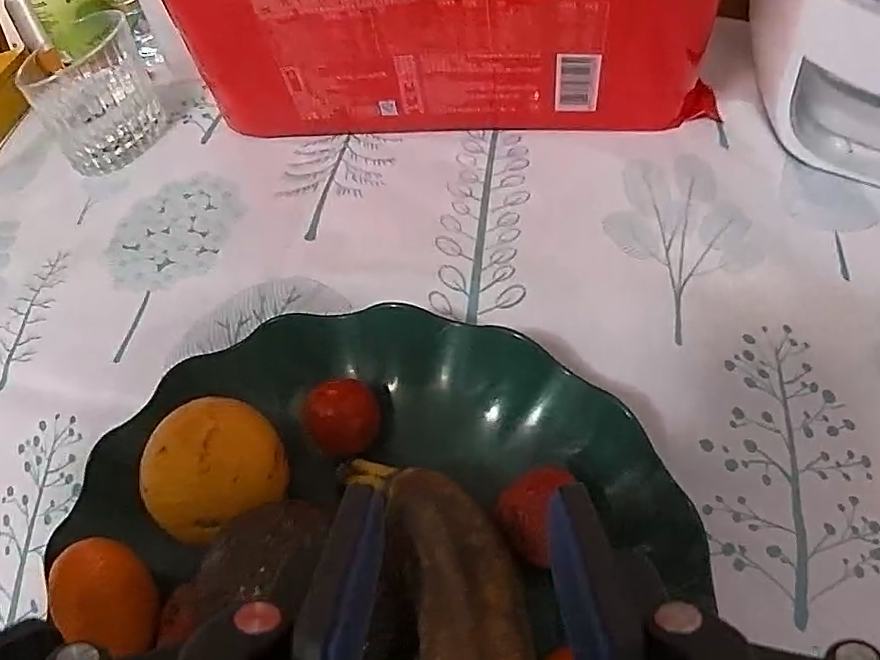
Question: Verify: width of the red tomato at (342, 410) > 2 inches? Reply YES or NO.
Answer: NO

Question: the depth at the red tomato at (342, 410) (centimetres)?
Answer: 21.4 centimetres

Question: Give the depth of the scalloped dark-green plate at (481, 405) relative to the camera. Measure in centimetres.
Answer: 22.2 centimetres

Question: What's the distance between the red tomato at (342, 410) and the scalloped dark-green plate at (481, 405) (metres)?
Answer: 0.050 metres

